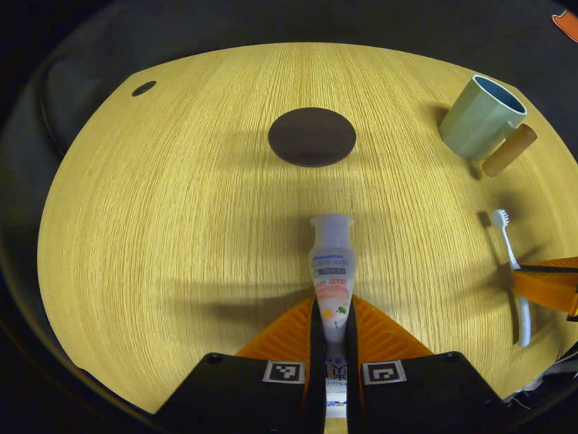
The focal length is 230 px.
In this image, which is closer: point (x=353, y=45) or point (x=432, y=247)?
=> point (x=432, y=247)
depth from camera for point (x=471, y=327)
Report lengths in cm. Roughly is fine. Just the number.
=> 13
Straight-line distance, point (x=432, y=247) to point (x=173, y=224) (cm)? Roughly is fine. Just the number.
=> 24
